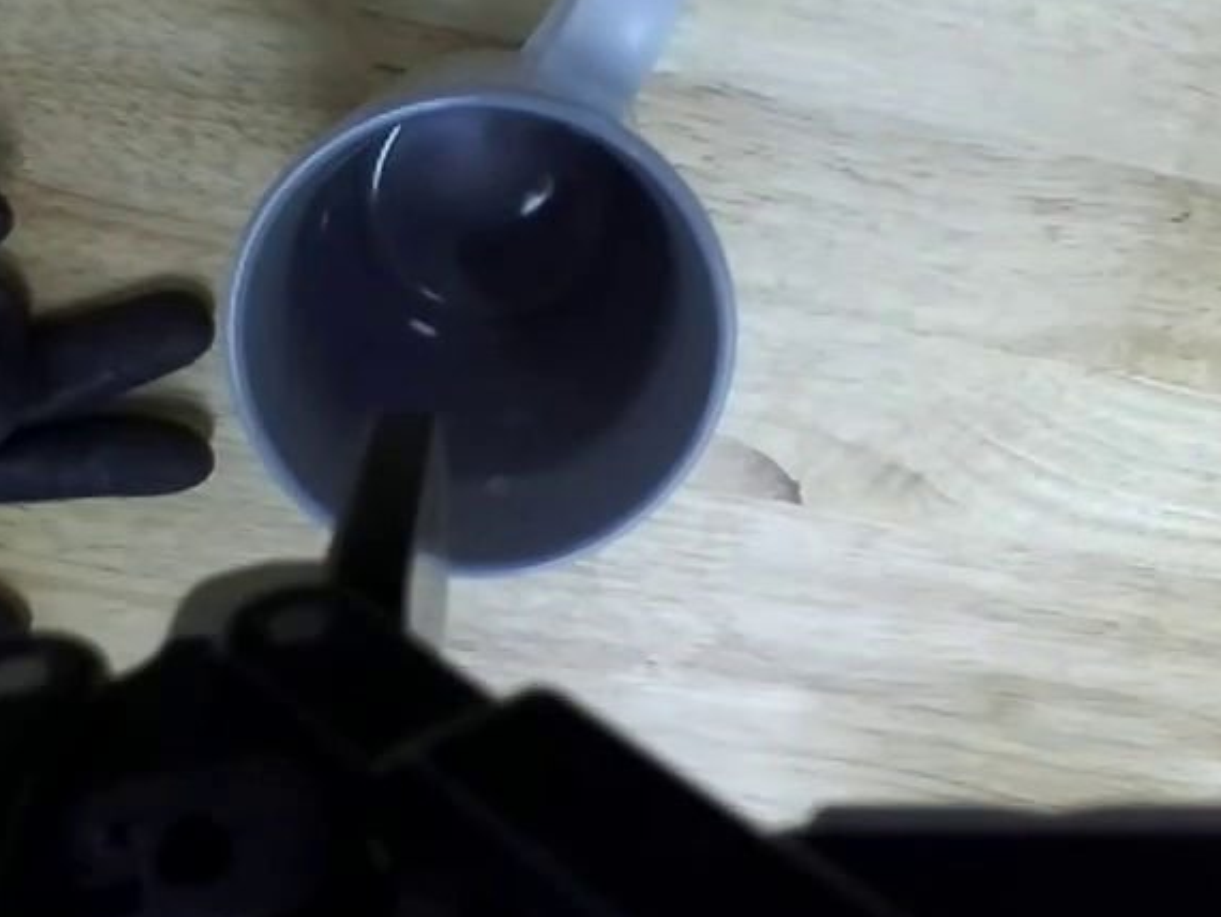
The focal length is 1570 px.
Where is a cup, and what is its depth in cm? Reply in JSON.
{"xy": [480, 281], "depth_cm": 37.9}
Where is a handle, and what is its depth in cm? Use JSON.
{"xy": [615, 13], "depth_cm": 26.6}
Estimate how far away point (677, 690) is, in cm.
42.0
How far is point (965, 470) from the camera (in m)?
0.41
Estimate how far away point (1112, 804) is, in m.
0.43
